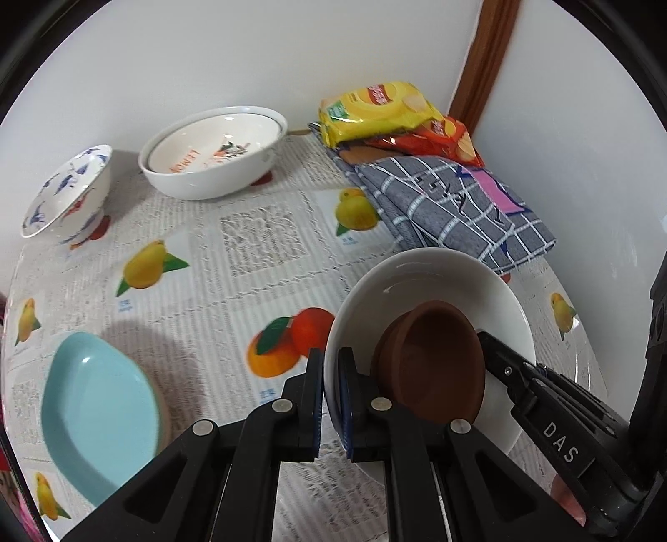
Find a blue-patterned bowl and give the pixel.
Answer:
(67, 192)

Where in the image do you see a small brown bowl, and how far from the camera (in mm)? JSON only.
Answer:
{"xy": [434, 359], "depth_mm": 125}

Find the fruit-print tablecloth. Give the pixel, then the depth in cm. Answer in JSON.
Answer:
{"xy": [234, 267], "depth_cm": 23.4}

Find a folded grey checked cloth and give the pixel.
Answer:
[450, 204]

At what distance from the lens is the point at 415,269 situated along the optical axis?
129 millimetres

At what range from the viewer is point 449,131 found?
13.14 inches

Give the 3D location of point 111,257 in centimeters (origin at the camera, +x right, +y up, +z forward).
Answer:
(-25.8, 3.9, 22.0)

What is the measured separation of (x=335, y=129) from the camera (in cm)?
31.3

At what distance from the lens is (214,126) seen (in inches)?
11.78

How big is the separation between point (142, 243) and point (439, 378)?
312 millimetres

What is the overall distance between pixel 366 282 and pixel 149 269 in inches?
8.92

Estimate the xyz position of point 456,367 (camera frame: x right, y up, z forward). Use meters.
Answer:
(0.068, -0.042, 0.122)

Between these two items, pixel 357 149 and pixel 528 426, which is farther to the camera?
pixel 357 149

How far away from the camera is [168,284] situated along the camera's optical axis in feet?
0.704

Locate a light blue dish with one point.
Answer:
[96,413]

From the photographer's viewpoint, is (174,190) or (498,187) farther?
(498,187)

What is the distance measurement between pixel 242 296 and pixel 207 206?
13.6 centimetres

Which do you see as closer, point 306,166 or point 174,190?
point 174,190

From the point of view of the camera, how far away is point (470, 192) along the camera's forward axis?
0.296m

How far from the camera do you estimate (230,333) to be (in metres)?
0.202

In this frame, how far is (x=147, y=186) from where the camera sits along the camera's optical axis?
11.28 inches

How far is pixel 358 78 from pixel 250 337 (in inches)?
17.76
